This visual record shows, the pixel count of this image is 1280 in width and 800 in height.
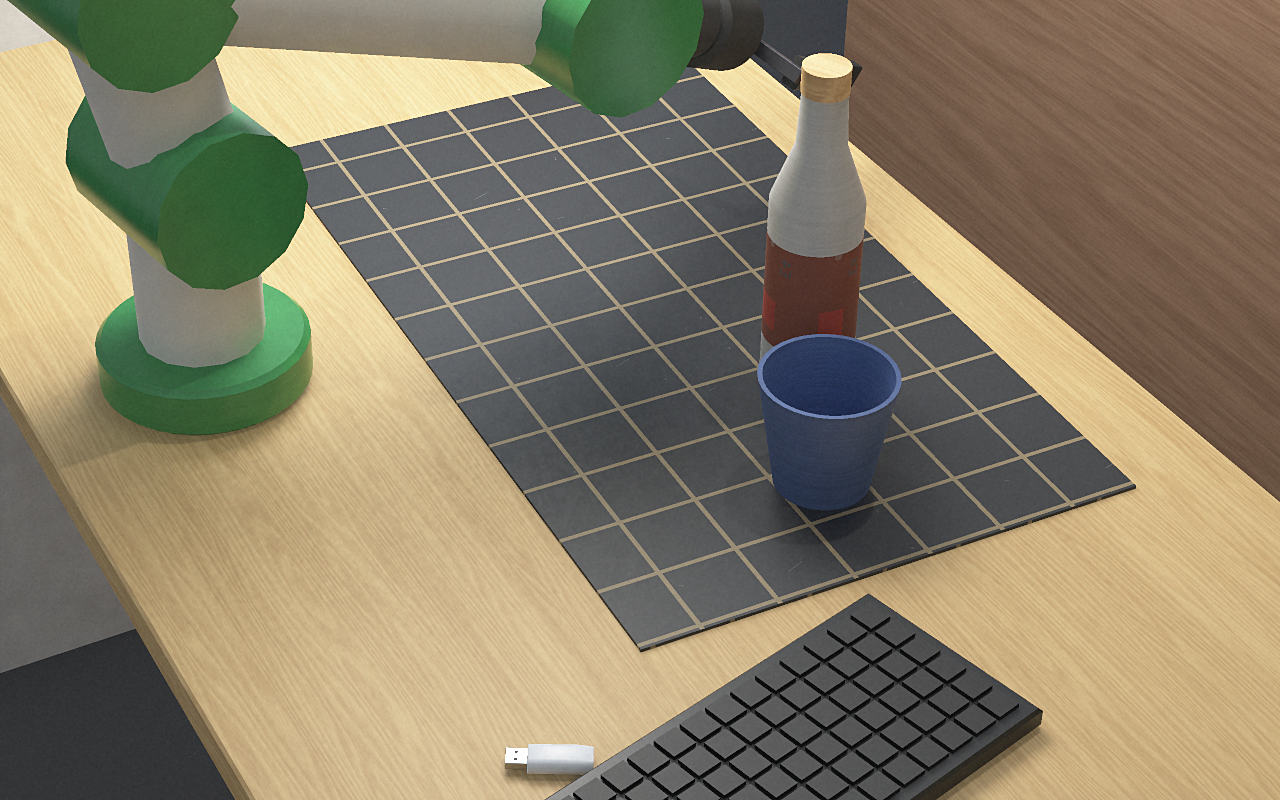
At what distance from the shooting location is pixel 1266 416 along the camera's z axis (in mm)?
1996

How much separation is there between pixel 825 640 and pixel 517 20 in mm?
412

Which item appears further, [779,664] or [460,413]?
[460,413]

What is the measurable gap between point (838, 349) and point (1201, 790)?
354 millimetres

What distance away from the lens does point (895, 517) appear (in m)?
1.505

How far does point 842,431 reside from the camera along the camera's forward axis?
1.460 m

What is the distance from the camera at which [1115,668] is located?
1.405m

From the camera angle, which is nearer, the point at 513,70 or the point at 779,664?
the point at 779,664

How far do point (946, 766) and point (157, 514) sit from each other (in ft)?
1.646

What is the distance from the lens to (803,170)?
4.933ft

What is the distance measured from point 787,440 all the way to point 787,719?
0.655 feet

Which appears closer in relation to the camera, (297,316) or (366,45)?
(366,45)

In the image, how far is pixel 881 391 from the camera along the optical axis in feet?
4.955

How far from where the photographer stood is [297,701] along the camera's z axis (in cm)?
137.2

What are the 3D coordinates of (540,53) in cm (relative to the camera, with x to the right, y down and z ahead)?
(-6.0, -20.9, 150.4)

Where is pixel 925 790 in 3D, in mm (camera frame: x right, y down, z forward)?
(149, 204, 1307)

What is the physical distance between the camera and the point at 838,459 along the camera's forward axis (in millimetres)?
1477
